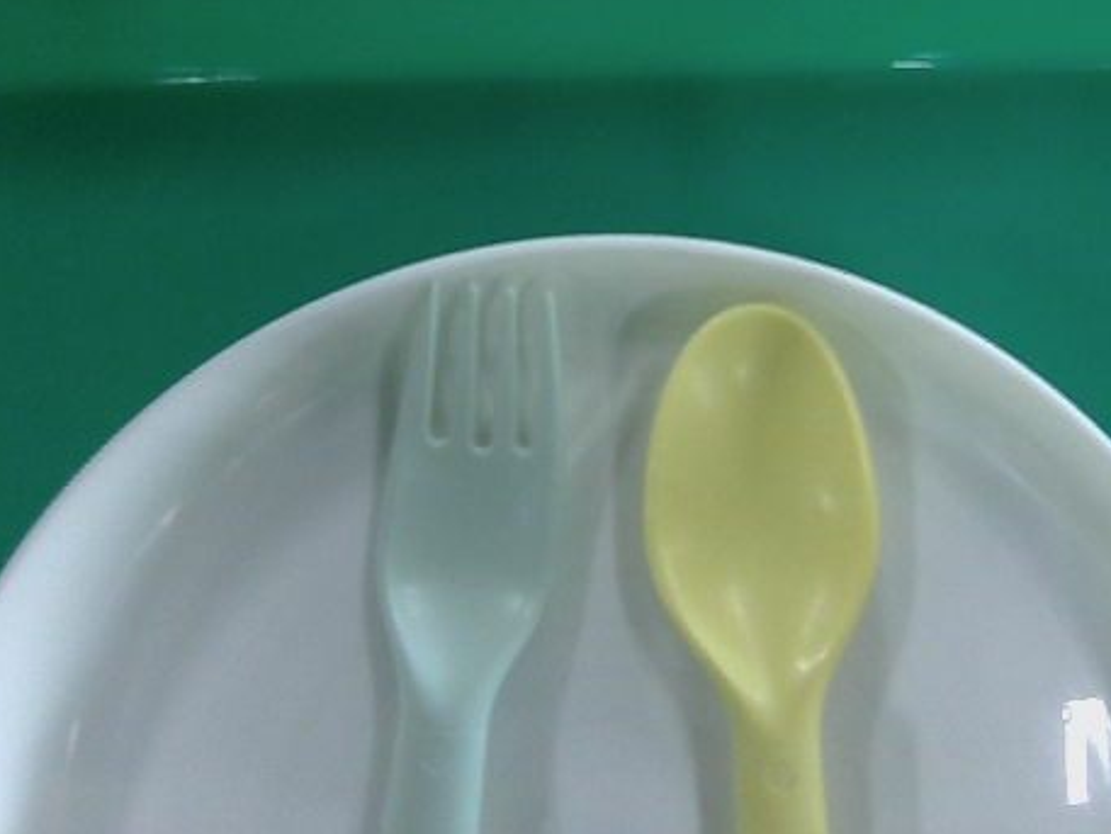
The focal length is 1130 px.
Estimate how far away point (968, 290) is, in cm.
17.5
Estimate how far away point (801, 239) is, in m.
0.174
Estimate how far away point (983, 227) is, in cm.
17.5
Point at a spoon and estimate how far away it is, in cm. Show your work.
Pixel: (762, 499)
Edges: (657, 589), (869, 589)
Apparent span = 869 - 657 = 212 px
Real span: about 3.0 cm
Depth = focal length * real span / apparent span = 1130 * 3.0 / 212 = 16.0 cm
